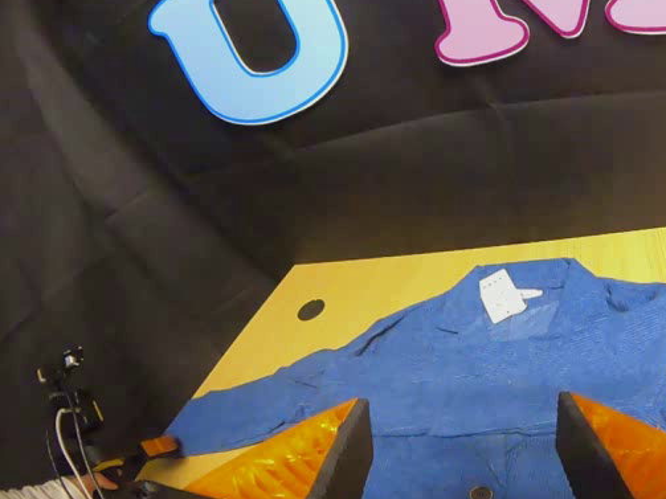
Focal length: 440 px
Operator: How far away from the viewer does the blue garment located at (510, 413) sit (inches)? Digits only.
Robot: 14.9
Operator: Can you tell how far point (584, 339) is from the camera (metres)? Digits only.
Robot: 0.382
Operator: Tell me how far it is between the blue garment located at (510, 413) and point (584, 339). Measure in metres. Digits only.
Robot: 0.121
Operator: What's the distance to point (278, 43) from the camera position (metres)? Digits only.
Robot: 0.550
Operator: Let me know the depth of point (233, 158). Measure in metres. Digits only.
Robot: 0.744
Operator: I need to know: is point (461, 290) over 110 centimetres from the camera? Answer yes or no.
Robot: no
